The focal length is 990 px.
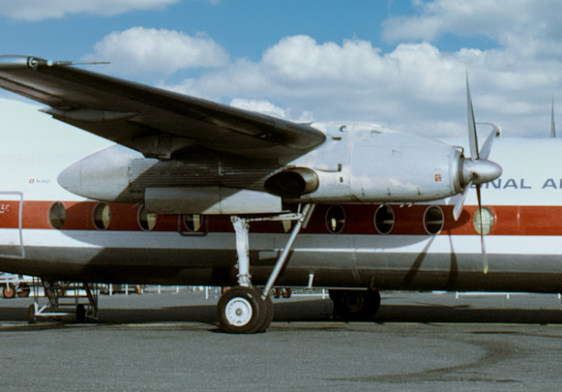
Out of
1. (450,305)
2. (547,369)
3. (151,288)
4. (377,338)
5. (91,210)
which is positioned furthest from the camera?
(151,288)

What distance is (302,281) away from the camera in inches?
765

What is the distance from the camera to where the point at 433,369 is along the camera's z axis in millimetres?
12153

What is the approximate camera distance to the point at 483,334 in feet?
57.1

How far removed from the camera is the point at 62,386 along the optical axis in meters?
10.6

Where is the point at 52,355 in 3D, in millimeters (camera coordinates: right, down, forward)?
(-3132, 2180, 13734)

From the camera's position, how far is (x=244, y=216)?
1777cm

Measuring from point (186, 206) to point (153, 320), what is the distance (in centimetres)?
453

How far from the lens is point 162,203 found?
17770 millimetres

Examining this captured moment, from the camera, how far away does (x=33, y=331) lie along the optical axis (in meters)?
18.3

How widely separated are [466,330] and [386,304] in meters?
11.2

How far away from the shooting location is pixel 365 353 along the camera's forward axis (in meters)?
14.0

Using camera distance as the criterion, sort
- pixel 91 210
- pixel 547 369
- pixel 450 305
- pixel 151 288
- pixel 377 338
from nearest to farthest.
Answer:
pixel 547 369, pixel 377 338, pixel 91 210, pixel 450 305, pixel 151 288

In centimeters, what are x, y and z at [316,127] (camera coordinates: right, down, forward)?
(63, -121, 1722)

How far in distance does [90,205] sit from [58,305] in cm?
296

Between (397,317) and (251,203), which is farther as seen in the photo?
(397,317)

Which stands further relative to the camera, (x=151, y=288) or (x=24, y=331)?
(x=151, y=288)

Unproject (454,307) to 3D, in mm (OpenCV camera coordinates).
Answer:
(4742, 3032, 27225)

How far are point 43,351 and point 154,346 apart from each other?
5.63 feet

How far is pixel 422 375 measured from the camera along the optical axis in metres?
11.6

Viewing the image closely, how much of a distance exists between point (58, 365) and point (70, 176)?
20.4ft

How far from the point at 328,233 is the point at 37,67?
7174mm
